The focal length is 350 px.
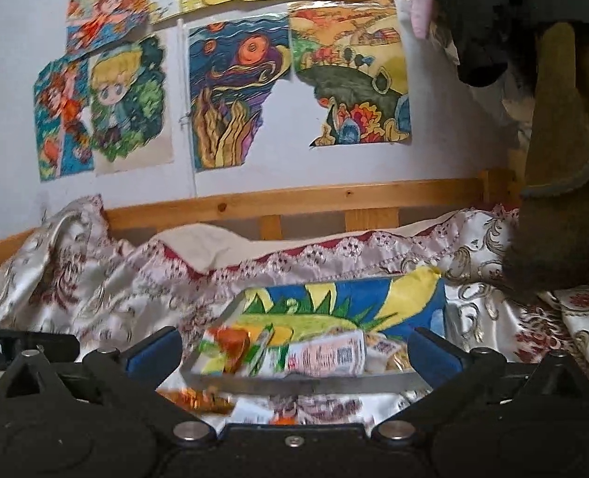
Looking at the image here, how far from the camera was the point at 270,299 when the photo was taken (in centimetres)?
63.4

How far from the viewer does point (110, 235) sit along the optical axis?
78.4cm

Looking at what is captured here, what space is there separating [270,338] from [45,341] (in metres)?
0.398

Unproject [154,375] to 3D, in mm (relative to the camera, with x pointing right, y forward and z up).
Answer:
(-46, 102, -45)

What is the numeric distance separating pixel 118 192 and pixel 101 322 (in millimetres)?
464

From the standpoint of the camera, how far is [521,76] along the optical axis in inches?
15.98

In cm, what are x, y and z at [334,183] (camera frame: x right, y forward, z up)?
(8.7, 76.2, 12.1)

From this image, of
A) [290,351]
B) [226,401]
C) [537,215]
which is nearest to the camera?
[537,215]

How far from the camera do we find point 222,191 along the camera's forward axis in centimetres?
84.2

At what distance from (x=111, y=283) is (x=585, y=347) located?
0.748m

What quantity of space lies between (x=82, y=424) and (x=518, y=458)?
0.077 meters

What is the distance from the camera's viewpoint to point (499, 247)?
0.478 metres

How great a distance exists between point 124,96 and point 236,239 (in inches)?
19.95

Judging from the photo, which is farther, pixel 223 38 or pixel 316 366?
pixel 223 38

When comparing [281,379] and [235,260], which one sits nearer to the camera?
[281,379]

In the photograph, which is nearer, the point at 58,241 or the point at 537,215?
the point at 537,215

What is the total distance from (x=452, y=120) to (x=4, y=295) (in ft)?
3.220

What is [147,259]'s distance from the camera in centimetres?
66.6

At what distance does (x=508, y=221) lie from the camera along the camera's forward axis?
520mm

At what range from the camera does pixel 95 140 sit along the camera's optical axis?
84.0 cm

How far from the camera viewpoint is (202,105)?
2.609ft

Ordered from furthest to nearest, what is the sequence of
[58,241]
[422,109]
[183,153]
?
[183,153], [422,109], [58,241]

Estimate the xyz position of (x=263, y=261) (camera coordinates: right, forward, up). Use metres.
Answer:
(-0.062, 0.700, -0.046)
